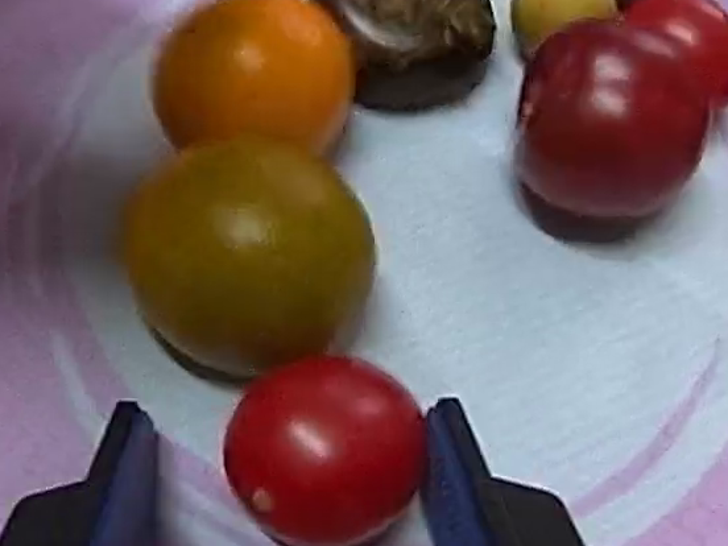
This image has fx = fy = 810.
Before I do anything, I need to know how wide the small red tomato at column 325, row 450 is. (in centimetres) 2.8 cm.
Estimate the camera's range to the greenish-orange tomato at column 249, row 256. (in centimetres) 11.5 cm.
How far does the camera sit from the small red tomato at column 325, row 450, in centimetres? 10.5 cm.
